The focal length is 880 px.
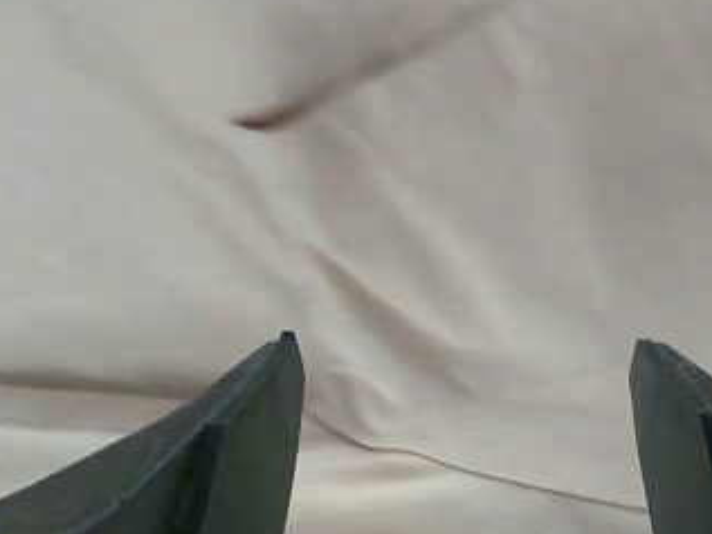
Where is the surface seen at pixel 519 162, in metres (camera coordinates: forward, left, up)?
(0.220, -0.042, 0.027)

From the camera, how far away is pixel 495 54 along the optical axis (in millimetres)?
214

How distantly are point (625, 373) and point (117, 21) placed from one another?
17.5cm

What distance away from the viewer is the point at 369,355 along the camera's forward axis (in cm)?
25.5

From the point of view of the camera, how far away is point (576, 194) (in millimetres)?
218

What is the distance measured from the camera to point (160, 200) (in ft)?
0.89

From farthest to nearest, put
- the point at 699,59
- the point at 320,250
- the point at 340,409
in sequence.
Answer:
the point at 340,409 > the point at 320,250 > the point at 699,59

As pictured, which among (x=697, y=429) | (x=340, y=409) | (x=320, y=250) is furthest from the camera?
(x=340, y=409)

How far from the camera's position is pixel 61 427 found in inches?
12.24

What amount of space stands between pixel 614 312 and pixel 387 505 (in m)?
0.10

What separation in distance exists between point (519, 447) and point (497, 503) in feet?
0.07

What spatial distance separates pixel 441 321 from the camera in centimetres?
24.1

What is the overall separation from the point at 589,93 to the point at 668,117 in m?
0.02

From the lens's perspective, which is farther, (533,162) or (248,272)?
(248,272)

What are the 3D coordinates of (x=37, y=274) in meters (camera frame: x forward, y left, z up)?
(0.296, 0.101, -0.002)

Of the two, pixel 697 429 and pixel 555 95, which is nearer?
pixel 697 429

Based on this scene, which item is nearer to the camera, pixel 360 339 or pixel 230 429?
pixel 230 429

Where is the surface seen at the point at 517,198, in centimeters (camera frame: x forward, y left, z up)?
(22.3, -4.2, 1.8)

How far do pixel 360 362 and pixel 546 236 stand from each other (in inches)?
2.70

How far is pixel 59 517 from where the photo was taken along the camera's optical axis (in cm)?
8.2

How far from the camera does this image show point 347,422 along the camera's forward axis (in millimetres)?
267

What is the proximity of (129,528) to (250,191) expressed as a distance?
0.583 ft

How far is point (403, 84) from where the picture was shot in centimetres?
22.6
